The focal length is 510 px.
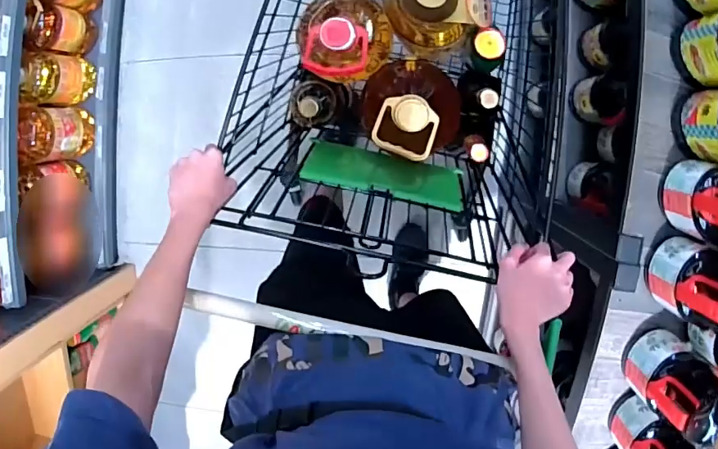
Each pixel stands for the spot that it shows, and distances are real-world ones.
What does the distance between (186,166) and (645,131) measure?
0.608 meters

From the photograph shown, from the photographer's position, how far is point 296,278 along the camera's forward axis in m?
0.827

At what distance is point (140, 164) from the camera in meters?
1.483

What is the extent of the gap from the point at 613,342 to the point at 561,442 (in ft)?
0.820

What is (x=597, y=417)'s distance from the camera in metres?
0.673

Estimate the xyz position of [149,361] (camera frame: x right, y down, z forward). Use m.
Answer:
(-0.181, 0.115, 0.397)

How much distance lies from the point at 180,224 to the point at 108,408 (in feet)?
0.973

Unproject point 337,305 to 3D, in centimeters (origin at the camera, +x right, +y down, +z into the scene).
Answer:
(-3.5, 13.2, 81.2)

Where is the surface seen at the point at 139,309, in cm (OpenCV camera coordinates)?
(-19.6, 7.2, 41.6)

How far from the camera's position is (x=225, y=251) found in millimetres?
1722

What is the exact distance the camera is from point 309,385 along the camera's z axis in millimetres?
494

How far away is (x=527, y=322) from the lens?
1.866 feet

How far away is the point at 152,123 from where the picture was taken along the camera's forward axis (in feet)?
4.781

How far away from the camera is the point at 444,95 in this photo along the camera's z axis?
0.814 m

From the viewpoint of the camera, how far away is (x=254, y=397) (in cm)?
50.9
